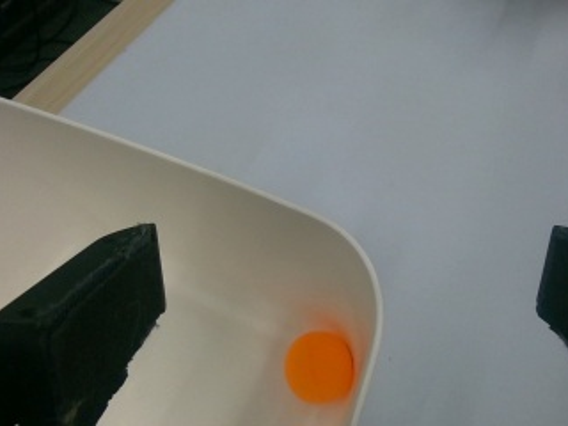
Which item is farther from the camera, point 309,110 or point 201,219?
point 309,110

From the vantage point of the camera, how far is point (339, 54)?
399 mm

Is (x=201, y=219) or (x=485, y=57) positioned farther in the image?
(x=485, y=57)

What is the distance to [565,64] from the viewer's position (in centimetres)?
35.4

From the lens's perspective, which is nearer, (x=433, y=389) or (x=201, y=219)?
(x=201, y=219)

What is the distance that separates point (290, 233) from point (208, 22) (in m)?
0.39

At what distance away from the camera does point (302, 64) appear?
15.65 inches

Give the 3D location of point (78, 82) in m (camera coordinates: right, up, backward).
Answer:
(-0.228, 0.146, -0.449)

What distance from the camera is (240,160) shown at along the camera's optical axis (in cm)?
34.4

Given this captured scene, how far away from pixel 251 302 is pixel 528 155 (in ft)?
0.84

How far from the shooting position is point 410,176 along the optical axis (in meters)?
0.31

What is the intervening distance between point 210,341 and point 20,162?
0.526 ft

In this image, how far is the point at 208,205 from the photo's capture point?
171 millimetres

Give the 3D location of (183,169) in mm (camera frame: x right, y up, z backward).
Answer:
(-39, 17, -154)

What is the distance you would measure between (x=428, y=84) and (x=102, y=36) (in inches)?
15.74

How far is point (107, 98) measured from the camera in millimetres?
404

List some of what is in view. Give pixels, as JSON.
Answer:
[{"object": "ball", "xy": [320, 366]}]

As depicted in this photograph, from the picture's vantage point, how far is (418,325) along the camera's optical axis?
254 mm
